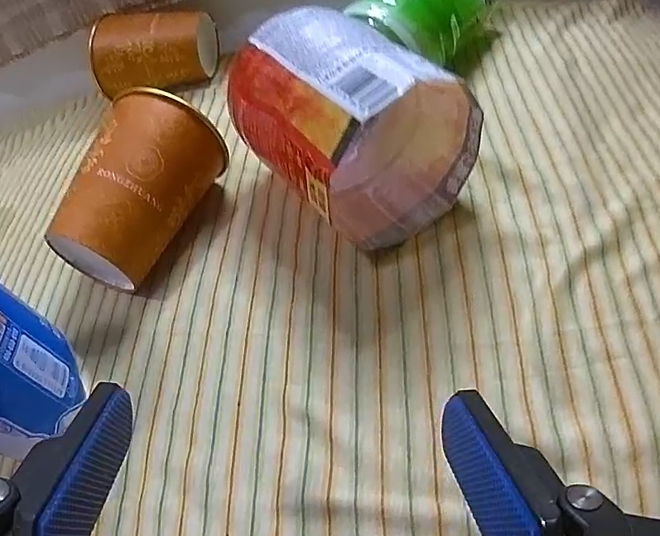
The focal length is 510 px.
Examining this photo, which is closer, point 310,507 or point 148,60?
point 310,507

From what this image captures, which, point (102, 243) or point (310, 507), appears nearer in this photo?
point (310, 507)

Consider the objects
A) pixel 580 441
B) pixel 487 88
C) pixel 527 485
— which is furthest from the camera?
pixel 487 88

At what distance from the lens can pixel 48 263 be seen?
0.896 ft

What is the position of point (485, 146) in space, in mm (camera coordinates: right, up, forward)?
(83, 63, 255)

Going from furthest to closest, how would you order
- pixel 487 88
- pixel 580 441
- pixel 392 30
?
pixel 487 88 > pixel 392 30 > pixel 580 441

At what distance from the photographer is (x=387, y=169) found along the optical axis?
0.633ft

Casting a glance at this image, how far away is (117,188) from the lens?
0.212m

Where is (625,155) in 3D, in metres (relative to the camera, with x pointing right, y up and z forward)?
(0.156, 0.057, 0.230)

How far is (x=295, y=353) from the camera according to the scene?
0.676 ft

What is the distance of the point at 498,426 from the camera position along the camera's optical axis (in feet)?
0.319

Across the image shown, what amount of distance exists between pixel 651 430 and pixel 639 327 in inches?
1.70

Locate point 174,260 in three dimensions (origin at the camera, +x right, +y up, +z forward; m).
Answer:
(-0.079, 0.004, 0.252)

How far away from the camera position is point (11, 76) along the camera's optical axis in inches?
15.11

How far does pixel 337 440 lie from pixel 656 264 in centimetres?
15.3

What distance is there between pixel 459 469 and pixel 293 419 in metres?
0.096

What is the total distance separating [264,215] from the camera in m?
0.258

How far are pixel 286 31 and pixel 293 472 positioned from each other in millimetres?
183

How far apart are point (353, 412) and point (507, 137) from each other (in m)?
0.165

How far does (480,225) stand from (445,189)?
0.023 m

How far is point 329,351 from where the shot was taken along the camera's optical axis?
0.204 meters

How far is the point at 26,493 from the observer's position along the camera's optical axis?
0.067 m

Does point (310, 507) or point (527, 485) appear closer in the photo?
point (527, 485)
